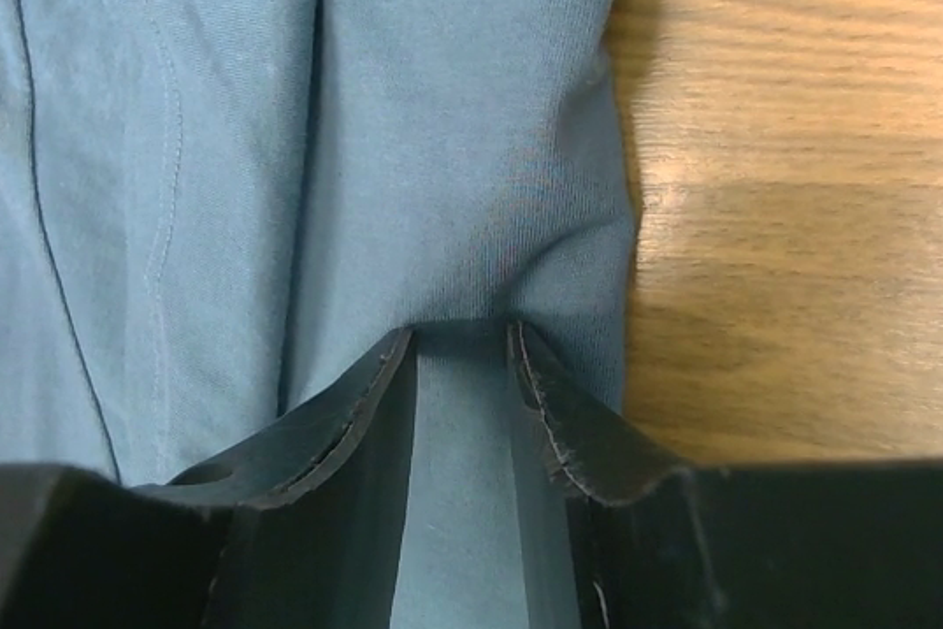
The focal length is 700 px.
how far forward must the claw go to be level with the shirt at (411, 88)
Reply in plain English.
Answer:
The shirt at (411, 88): 42 millimetres.
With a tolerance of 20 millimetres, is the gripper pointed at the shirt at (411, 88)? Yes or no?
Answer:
No
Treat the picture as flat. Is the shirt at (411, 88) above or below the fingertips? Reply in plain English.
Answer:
The shirt at (411, 88) appears above the fingertips in the picture.
